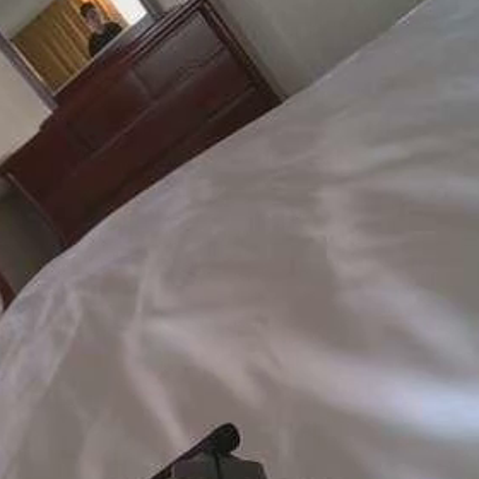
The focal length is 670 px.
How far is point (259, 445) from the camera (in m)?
0.438
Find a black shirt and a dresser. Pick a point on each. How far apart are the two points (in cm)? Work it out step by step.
Black shirt: at (112, 29), depth ≈ 303.3 cm
Dresser: at (177, 86), depth ≈ 271.2 cm
Difference across the image ≈ 47.7 cm
Depth difference = 303.3 − 271.2 = 32.1 cm
Total distance = √(difference across the image² + depth difference²) = √(47.7² + 32.1²) = 57.5 cm
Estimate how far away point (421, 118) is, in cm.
66.6
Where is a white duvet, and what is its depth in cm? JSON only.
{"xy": [447, 283], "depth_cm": 40.6}
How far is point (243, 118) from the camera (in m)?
2.733
